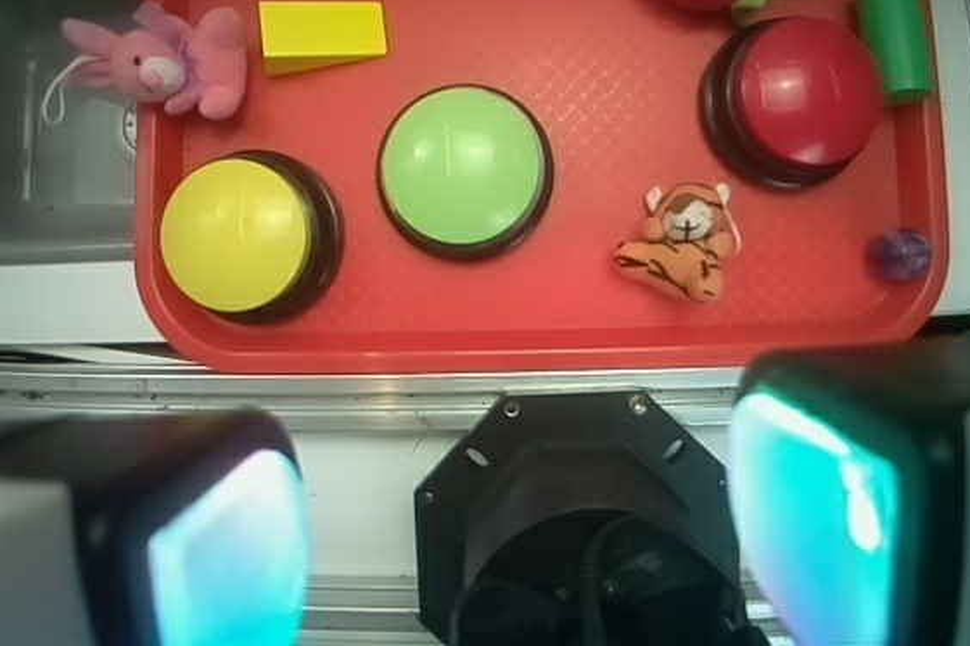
Q1. How wide is the tiger, so I know how far to open the claw? No need to be exact.
A1. Looks like 42 millimetres.

Q2. Report the depth value at the tiger. No need to be exact.
A2. About 265 millimetres.

Q3. How far would I have to move to get from the green button at (464, 168) to the tiger at (680, 242) in a straight line? No need to be exact.
A3. Best guess: 105 millimetres.

Q4. Estimate depth: the red tray. No need to be exact.
A4. It's about 288 millimetres away.

